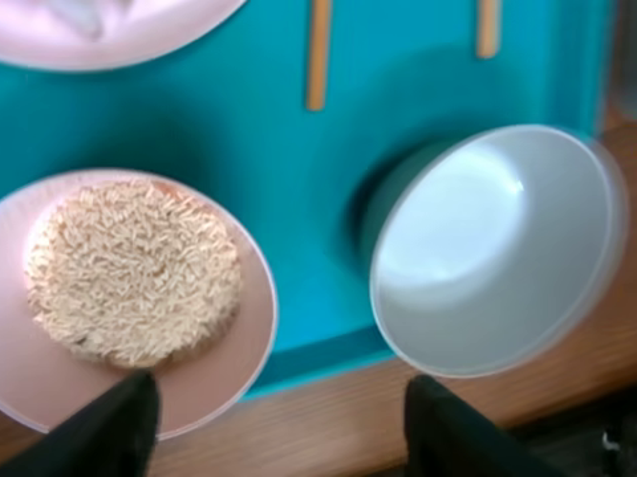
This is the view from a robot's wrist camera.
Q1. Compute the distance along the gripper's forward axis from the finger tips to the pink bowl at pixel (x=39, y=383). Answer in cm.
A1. 6.1 centimeters in the pointing direction.

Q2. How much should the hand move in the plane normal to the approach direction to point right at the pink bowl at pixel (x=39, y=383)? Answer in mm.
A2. Shift 101 millimeters left and 59 millimeters down.

